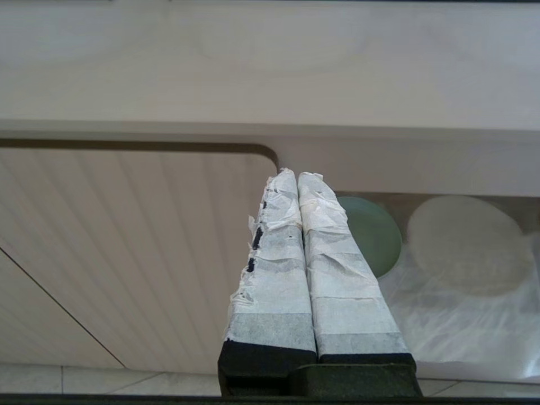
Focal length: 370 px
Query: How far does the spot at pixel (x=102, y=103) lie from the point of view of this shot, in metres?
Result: 0.361 m
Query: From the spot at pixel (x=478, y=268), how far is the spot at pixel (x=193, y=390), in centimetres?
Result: 78.8 cm
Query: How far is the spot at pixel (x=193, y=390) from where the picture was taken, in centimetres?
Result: 100.5 cm
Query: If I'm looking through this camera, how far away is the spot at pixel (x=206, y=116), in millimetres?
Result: 345 mm
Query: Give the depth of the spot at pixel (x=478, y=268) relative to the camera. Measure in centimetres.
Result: 73.2 cm
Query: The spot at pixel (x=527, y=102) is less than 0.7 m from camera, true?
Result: yes
